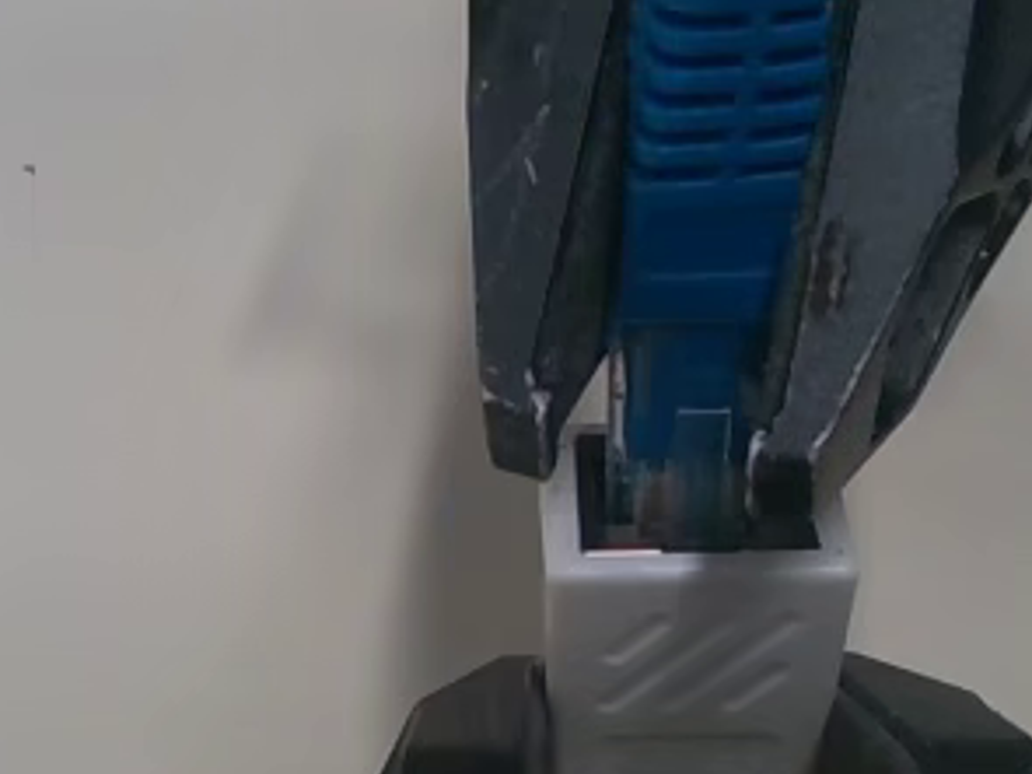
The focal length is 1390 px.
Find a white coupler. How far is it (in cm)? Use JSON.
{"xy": [680, 730], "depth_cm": 9.2}
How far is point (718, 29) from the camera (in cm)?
7.2
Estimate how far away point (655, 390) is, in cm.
8.5
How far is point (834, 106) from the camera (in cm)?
7.7
